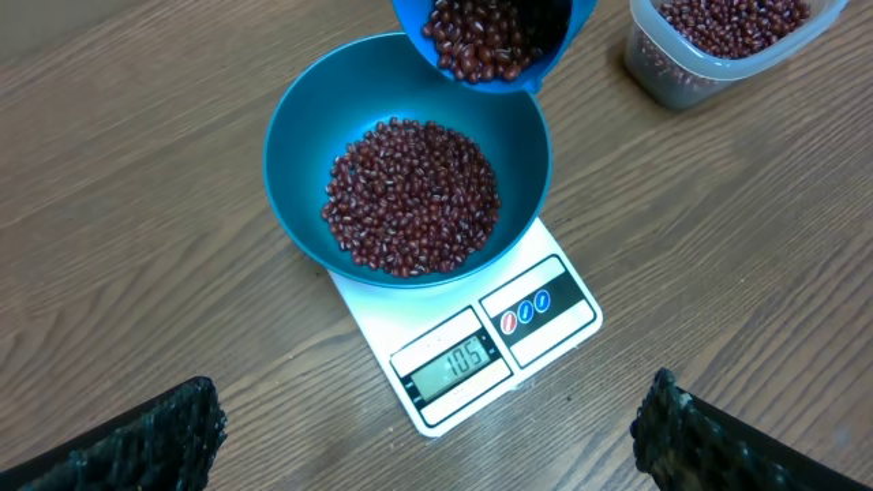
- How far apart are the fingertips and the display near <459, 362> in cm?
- 22 centimeters
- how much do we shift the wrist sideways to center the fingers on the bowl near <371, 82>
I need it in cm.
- 5 centimeters to the left
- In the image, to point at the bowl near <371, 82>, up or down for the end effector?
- up
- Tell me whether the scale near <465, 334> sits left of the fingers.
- no
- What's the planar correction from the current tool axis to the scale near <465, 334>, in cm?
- 2 centimeters to the right, then 12 centimeters down
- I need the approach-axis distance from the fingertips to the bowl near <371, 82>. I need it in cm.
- 26 centimeters
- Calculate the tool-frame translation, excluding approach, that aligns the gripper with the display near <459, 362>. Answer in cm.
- 1 centimeter to the right, then 13 centimeters down
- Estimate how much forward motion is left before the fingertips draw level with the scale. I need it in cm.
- 18 centimeters
